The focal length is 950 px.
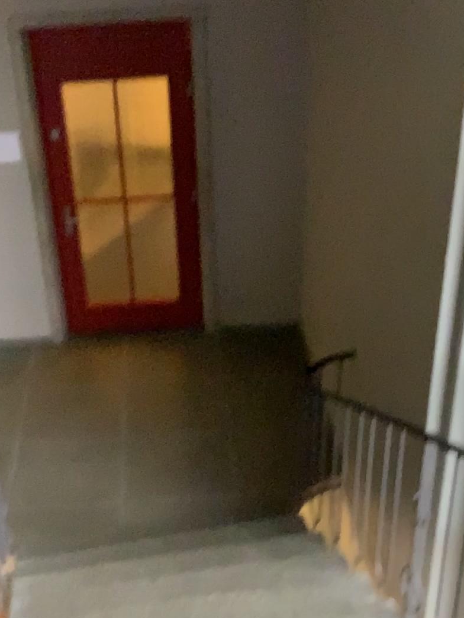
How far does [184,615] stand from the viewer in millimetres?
3918

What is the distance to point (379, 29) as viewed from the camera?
4.13 meters

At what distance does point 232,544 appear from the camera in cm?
483

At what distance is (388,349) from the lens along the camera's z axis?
4.52 m

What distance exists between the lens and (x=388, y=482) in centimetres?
437

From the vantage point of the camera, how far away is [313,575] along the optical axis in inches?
172

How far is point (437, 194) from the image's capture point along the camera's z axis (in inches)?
163

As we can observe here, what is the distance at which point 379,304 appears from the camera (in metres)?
4.57
